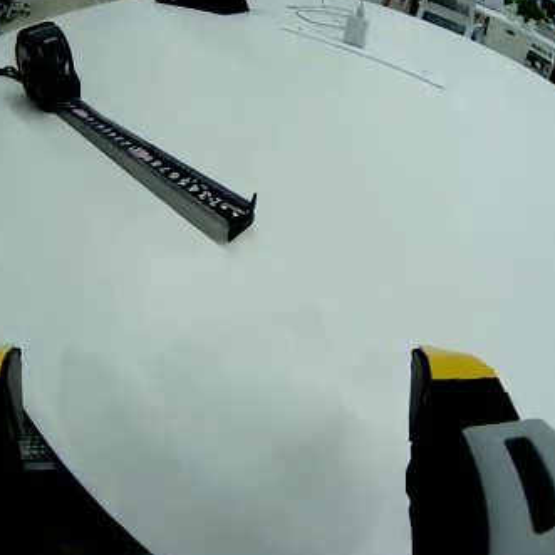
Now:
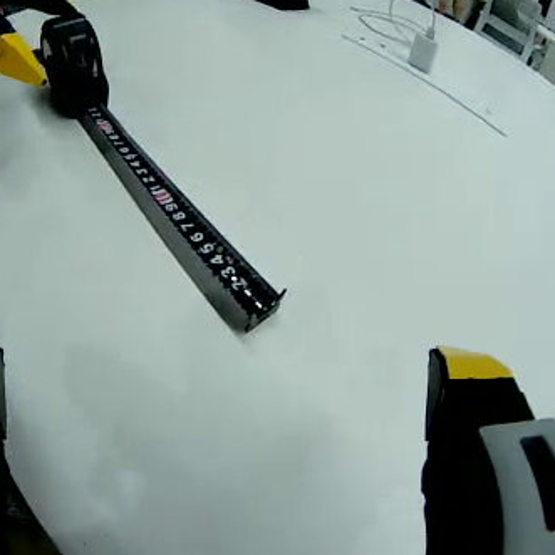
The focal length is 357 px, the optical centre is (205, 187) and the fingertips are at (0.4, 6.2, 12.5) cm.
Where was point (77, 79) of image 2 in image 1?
[52, 77]
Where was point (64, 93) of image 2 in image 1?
[39, 89]
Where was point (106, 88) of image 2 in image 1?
[77, 83]
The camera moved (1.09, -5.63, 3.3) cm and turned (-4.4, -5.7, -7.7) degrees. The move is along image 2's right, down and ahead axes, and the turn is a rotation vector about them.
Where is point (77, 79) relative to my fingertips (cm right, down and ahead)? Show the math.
In image 1: (52, 77)
Lens distortion: too large to triangulate
Depth by eye ~ 29.3 cm
Right of the camera ~ -11.3 cm
Down from the camera ~ -9.6 cm
Offset = (right, down, depth) - fingertips = (-11.3, -9.6, 29.3) - (0.4, 6.2, 12.5) = (-11.7, -15.8, 16.8) cm
Between the fingers? no
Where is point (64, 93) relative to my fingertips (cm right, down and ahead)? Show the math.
In image 1: (39, 89)
Lens distortion: too large to triangulate
Depth by eye ~ 30.1 cm
Right of the camera ~ -12.9 cm
Down from the camera ~ -8.6 cm
Offset = (right, down, depth) - fingertips = (-12.9, -8.6, 30.1) - (0.4, 6.2, 12.5) = (-13.3, -14.8, 17.6) cm
Between the fingers? no
